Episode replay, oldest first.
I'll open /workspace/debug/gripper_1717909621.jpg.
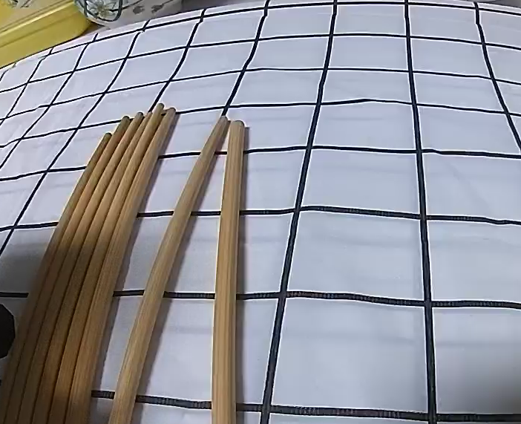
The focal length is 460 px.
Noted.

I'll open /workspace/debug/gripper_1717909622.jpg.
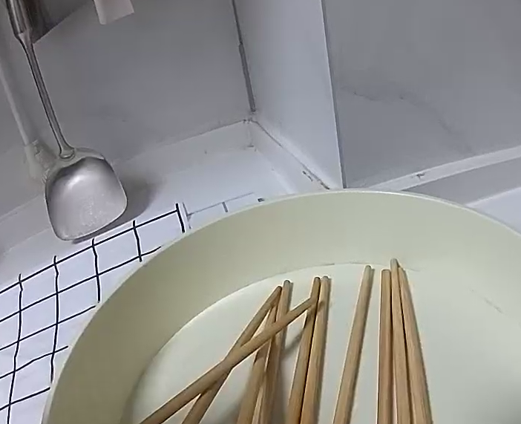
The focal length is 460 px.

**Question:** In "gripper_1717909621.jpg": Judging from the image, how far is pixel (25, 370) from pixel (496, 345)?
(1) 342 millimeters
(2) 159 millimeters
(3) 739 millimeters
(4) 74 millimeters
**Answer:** (2)

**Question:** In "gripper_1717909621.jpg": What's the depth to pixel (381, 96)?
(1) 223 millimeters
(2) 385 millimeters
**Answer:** (1)

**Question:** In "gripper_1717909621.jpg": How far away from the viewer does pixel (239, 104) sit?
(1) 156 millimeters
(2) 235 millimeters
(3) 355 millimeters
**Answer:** (2)

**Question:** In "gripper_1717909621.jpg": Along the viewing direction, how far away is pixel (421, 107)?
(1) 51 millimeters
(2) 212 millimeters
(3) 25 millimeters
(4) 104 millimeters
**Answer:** (2)

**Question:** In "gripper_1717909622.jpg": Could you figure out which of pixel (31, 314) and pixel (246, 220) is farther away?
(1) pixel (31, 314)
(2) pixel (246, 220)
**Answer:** (1)

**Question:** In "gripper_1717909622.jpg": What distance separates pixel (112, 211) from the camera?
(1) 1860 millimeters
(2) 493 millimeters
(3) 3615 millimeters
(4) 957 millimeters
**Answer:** (2)

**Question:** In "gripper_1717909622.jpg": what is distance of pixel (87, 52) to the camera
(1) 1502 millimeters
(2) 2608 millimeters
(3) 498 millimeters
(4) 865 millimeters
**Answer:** (3)

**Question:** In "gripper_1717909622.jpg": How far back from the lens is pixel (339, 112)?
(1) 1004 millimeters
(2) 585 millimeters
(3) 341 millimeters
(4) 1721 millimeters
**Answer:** (3)

